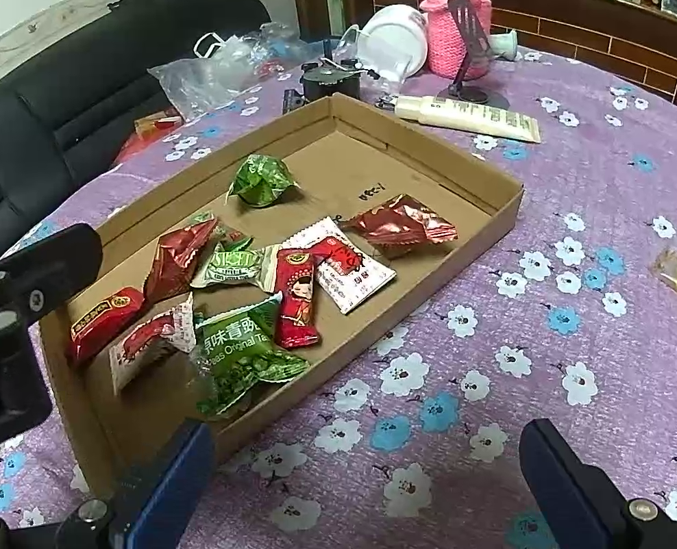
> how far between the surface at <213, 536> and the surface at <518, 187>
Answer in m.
0.262m
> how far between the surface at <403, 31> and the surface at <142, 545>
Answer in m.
0.510m
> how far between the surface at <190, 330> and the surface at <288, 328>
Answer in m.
0.059m
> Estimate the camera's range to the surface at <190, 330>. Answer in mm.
231mm
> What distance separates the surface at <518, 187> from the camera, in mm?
247mm
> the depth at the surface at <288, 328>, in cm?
22.4cm
